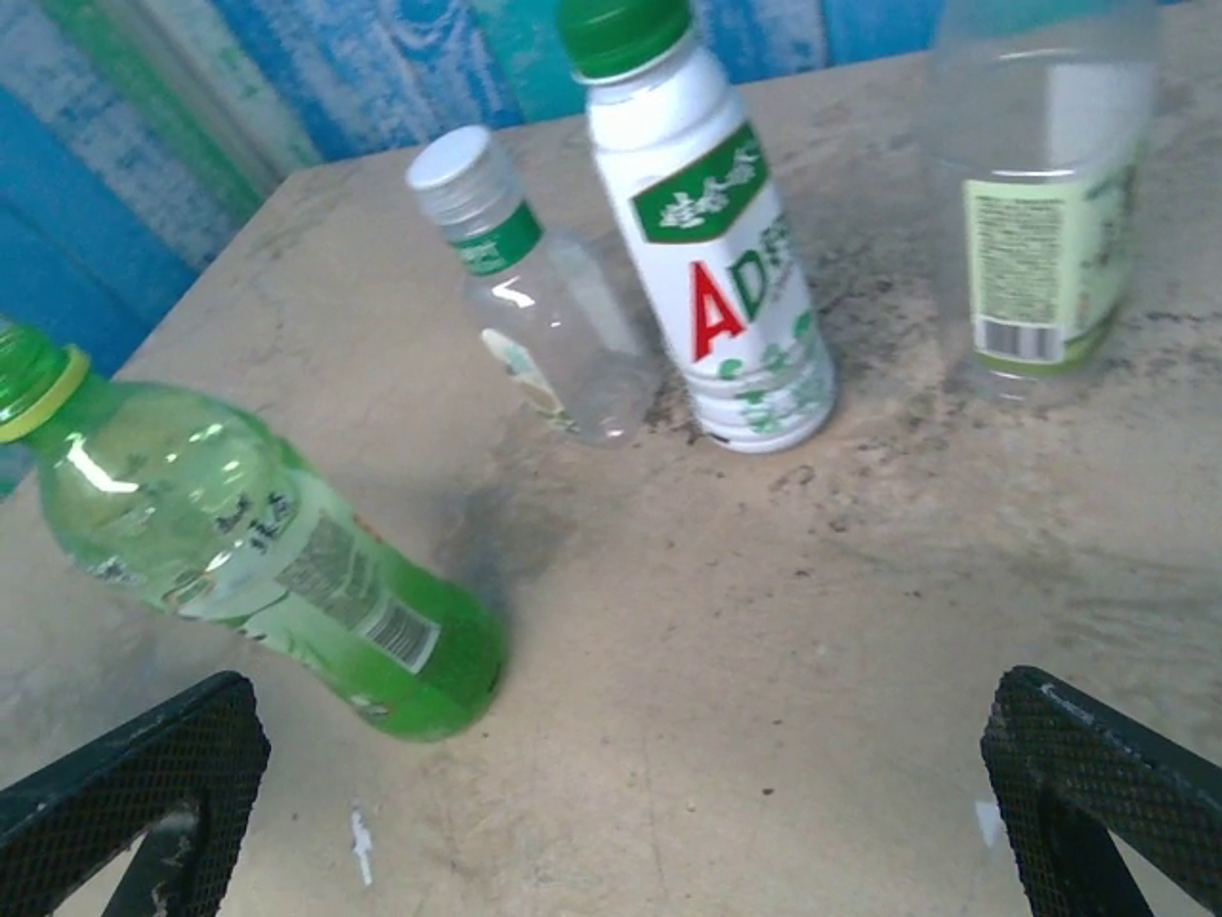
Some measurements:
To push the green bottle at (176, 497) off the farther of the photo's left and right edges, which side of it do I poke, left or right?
left
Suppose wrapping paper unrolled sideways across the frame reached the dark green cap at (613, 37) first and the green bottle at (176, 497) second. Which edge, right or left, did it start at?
right
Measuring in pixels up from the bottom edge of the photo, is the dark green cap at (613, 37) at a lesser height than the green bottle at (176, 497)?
no
